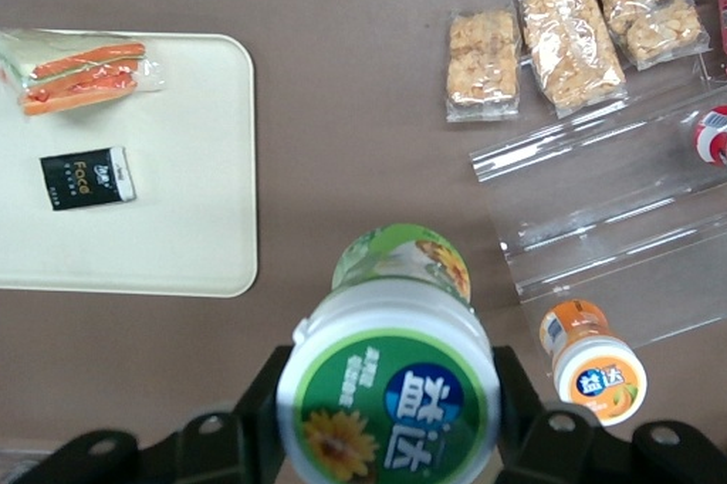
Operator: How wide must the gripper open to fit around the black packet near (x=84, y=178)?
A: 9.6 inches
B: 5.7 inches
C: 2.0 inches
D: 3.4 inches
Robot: C
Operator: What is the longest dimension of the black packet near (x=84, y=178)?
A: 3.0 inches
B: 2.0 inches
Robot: A
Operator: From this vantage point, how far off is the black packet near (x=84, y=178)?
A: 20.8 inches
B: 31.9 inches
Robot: A
